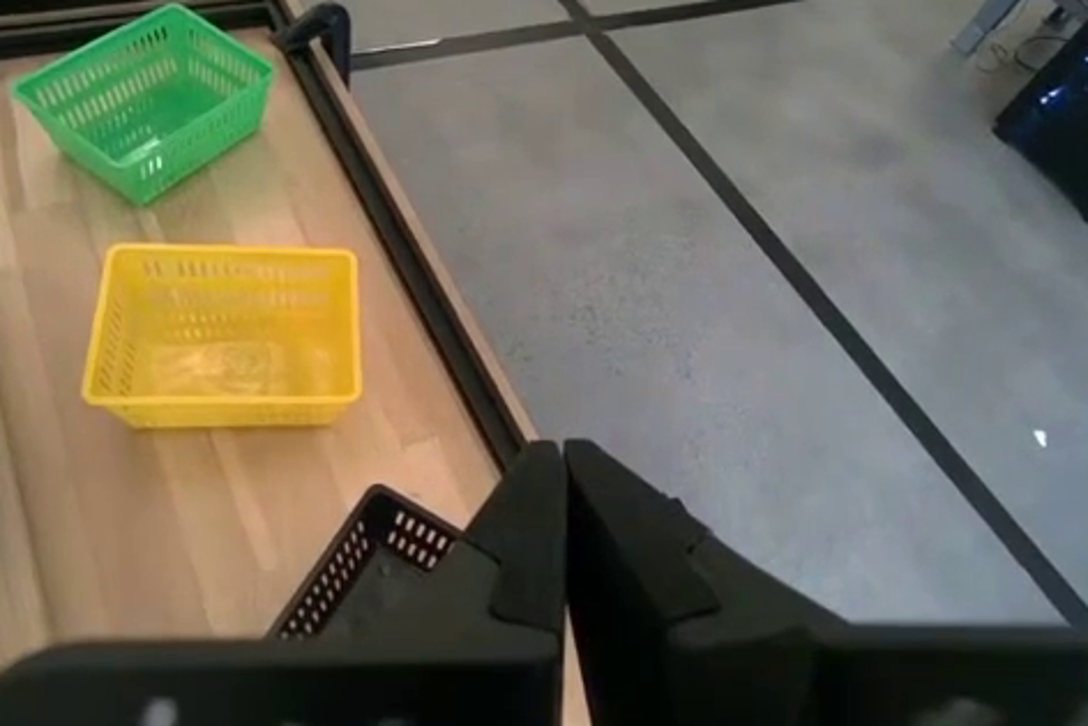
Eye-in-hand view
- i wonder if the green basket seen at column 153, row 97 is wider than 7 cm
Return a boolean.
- true
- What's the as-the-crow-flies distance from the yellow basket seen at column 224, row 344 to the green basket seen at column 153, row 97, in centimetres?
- Around 24.6 cm.
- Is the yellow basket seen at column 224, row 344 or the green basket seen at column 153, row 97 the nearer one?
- The yellow basket is nearer.
